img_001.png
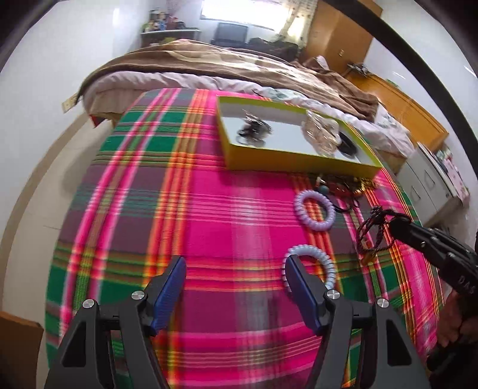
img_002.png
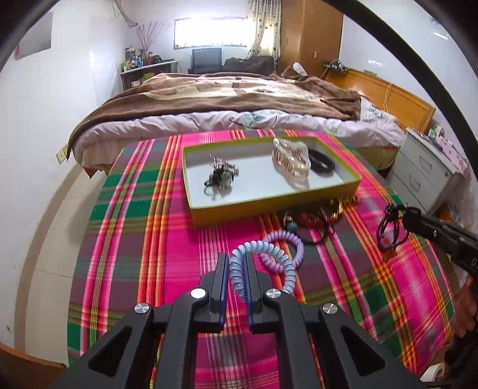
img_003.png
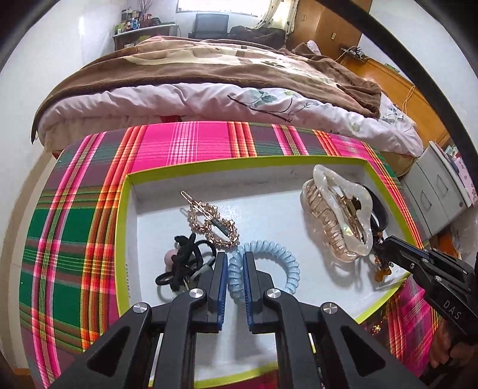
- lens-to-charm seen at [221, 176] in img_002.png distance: 0.255 m
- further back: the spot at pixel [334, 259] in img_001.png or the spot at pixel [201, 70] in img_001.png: The spot at pixel [201, 70] in img_001.png
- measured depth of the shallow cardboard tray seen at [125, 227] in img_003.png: 0.116 m
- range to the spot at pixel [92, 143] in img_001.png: 0.895 m
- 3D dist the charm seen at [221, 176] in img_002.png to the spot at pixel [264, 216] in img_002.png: 0.080 m
